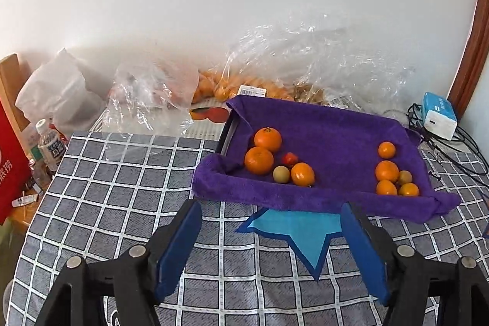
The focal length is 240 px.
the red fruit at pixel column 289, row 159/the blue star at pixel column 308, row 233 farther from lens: red fruit
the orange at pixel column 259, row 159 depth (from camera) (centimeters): 32.2
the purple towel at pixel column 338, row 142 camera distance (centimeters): 41.2
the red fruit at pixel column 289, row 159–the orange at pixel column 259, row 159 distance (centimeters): 4.6
